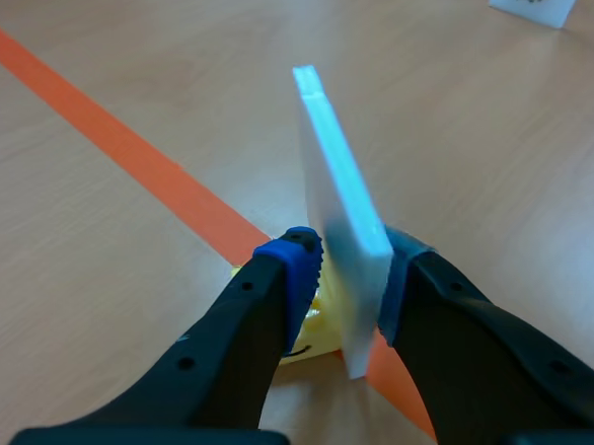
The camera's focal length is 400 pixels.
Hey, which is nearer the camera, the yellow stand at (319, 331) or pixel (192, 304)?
I'd say the yellow stand at (319, 331).
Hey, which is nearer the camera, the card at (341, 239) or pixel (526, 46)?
I'd say the card at (341, 239).
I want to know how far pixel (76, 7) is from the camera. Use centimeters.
Approximately 29.5 cm.
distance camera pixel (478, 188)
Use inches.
The depth is 7.0 in.
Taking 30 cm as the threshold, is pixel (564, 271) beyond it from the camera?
no
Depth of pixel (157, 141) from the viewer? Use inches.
Looks like 8.1 in.
